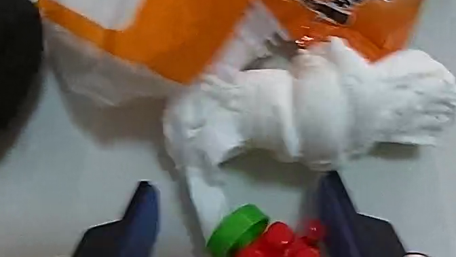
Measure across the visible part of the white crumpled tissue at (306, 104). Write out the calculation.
Real size ~ 3.3 cm
Endpoints: (289, 60), (332, 169)
Size in the image = sqrt((332 - 289)**2 + (169 - 60)**2) = 117 px
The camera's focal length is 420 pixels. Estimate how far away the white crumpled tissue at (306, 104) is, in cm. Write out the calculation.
Distance from the camera = focal length * real size / size in the image = 420 * 3.3 / 117 = 11.8 cm
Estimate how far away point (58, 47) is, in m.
0.13
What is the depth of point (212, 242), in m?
0.11
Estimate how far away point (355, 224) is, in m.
0.09
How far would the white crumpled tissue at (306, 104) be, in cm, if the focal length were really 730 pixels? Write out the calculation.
Distance from the camera = focal length * real size / size in the image = 730 * 3.3 / 117 = 20.6 cm
